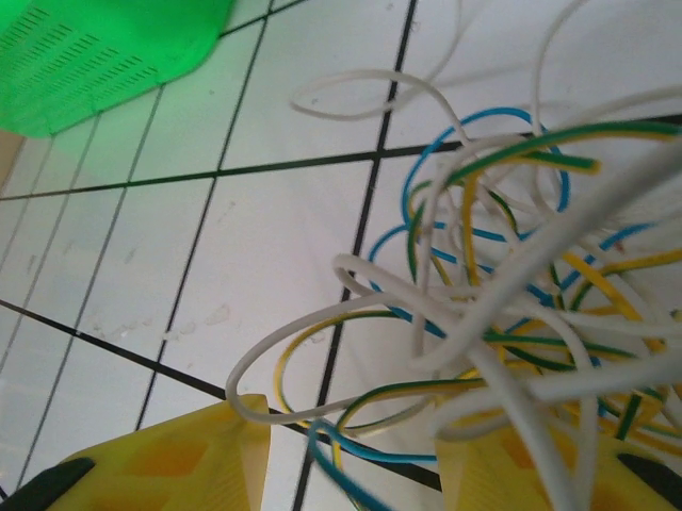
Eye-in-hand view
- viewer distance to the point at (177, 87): 0.279m.
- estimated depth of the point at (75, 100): 0.313m.
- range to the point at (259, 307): 0.169m.
